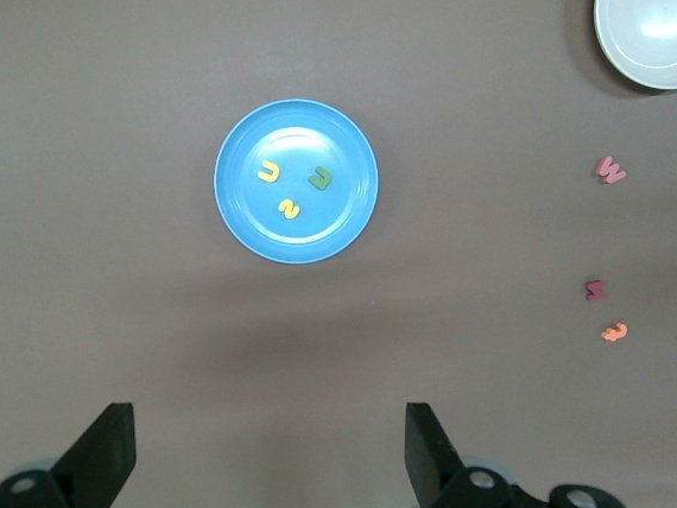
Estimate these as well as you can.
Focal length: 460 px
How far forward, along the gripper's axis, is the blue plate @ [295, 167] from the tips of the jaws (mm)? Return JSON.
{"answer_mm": 418}
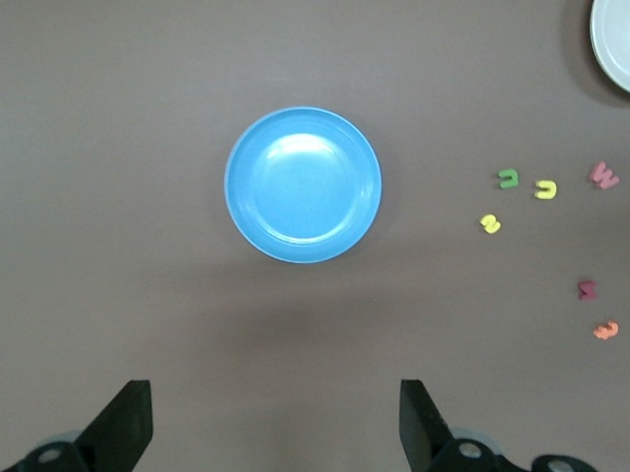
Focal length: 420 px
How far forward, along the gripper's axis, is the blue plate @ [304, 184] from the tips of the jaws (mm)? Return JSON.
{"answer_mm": 397}
